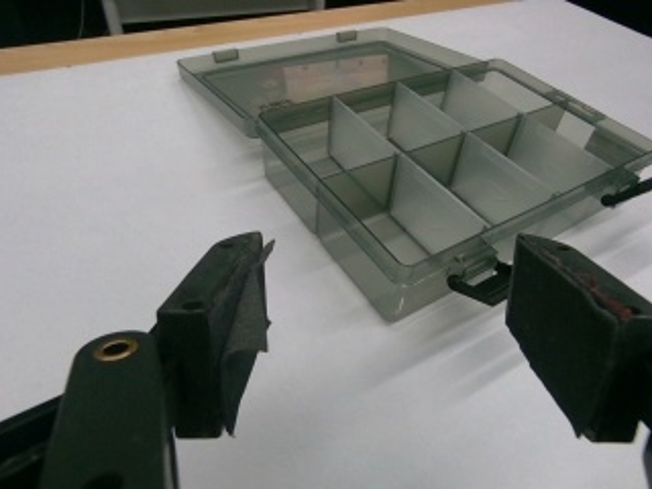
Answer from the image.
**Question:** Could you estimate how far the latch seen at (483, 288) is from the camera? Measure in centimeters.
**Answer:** ~17.9 centimeters

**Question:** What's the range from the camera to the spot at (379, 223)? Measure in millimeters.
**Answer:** ~246 millimeters

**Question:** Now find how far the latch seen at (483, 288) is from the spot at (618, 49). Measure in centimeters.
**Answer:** ~46.2 centimeters

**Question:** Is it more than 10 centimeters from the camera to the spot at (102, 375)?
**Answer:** nope

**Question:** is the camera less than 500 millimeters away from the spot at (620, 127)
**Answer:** yep

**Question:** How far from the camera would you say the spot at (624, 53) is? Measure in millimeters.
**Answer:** ~469 millimeters

